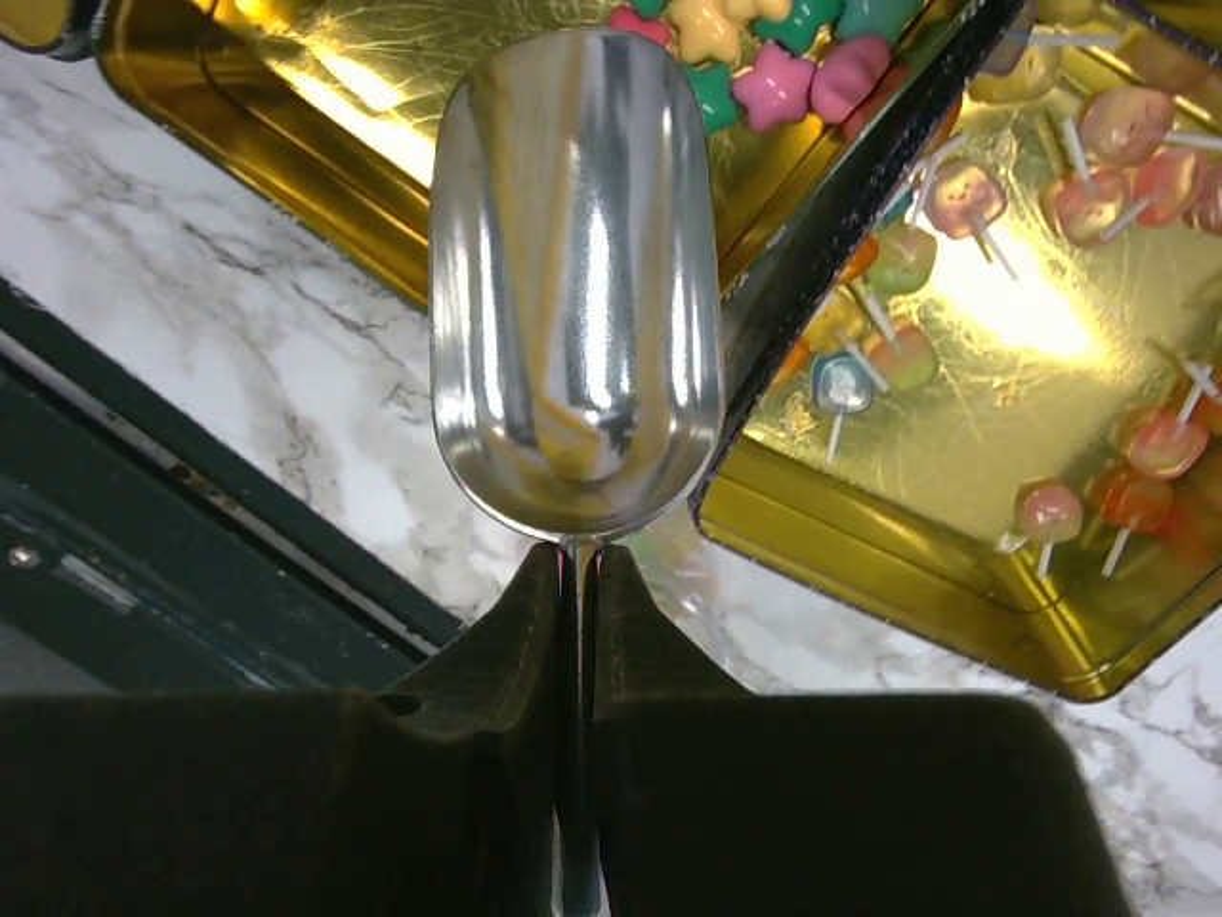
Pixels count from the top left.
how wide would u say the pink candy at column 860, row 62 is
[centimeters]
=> 1.6
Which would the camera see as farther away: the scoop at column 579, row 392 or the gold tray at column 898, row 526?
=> gold tray
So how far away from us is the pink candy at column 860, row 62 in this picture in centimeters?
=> 20.1
